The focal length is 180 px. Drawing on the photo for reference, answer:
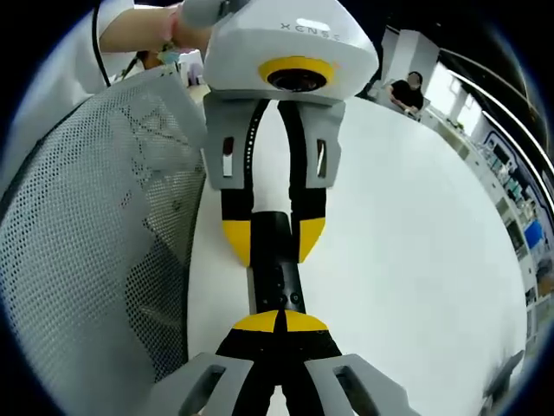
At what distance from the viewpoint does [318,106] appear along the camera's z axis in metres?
0.104

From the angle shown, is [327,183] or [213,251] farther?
[213,251]

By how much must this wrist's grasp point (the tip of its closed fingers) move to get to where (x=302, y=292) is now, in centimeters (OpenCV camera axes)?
(1.0, 0.8, 2.4)

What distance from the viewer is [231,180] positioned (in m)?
0.124

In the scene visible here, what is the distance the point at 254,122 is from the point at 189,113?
187 mm

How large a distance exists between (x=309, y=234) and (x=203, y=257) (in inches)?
3.88

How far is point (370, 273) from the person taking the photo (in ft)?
0.552

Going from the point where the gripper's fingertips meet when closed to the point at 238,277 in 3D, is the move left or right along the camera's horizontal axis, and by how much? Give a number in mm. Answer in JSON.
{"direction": "left", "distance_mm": 46}

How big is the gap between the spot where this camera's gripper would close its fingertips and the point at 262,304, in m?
0.029

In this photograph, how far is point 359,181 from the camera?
25.0cm

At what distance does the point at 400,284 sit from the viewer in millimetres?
162

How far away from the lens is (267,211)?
0.191 metres

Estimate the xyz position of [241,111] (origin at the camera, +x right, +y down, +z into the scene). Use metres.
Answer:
(-0.023, -0.070, 0.100)

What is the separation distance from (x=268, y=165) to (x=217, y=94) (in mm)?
160

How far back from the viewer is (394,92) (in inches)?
48.01

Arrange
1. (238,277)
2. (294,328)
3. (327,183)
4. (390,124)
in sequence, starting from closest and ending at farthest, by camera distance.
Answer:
(294,328) < (327,183) < (238,277) < (390,124)

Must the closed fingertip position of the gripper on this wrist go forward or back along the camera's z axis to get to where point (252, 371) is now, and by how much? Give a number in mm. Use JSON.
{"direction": "back", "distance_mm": 76}

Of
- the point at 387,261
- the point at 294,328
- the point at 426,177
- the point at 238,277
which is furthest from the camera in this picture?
the point at 426,177

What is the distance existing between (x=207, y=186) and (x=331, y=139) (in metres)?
0.156

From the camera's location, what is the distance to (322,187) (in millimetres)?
133

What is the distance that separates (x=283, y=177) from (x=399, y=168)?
0.827 feet

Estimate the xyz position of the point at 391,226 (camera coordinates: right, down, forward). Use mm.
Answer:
(149, 8, 208)

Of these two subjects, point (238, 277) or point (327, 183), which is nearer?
point (327, 183)

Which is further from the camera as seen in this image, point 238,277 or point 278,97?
point 238,277

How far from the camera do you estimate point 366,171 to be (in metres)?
0.270

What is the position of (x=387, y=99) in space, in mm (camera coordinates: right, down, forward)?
(1101, -1226, 1298)

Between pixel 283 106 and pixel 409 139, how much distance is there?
544 mm
